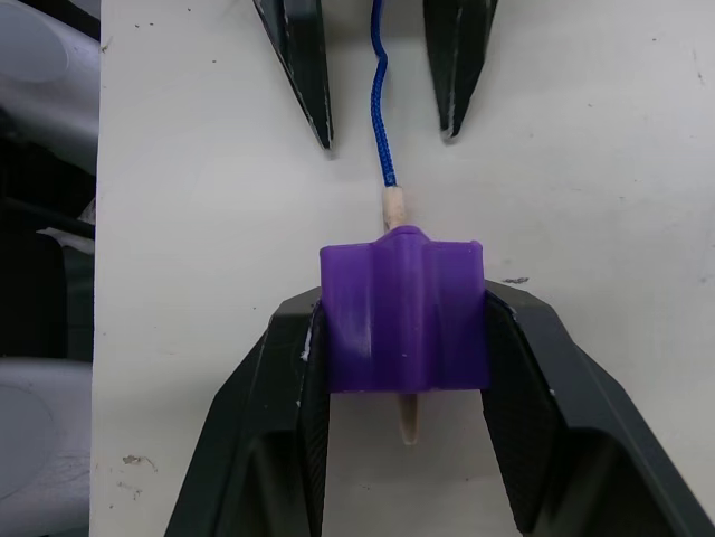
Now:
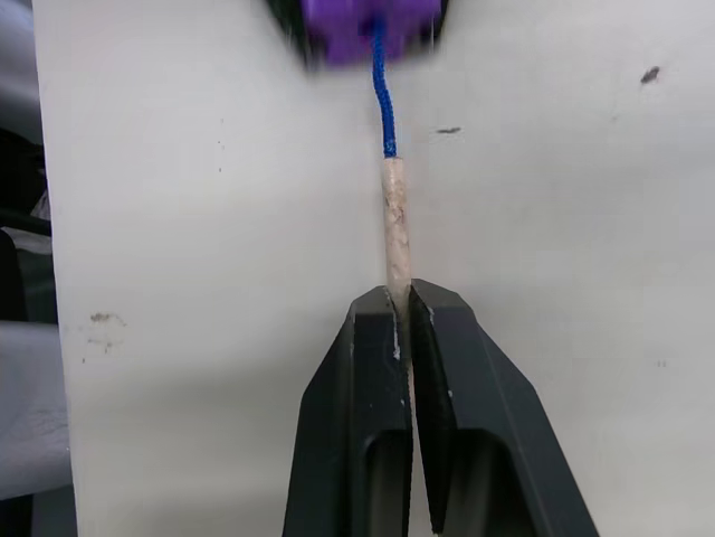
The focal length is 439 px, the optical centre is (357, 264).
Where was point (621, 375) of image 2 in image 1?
out of view
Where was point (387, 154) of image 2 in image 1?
moved
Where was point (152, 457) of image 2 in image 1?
out of view
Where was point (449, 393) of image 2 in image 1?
on the gripper
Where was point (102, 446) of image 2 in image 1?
out of view
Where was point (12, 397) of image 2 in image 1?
[43, 442]
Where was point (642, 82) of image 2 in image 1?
out of view
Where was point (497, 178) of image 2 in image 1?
hidden
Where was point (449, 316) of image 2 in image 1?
on the gripper
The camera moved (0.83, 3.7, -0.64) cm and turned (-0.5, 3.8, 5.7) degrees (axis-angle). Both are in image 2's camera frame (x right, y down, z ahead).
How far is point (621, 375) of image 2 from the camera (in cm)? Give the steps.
In image 1: out of view, so can't triangulate
Depth ~ 9.5 cm
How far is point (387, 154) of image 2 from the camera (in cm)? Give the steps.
In image 1: it moved, so can't triangulate
Depth ~ 10.7 cm
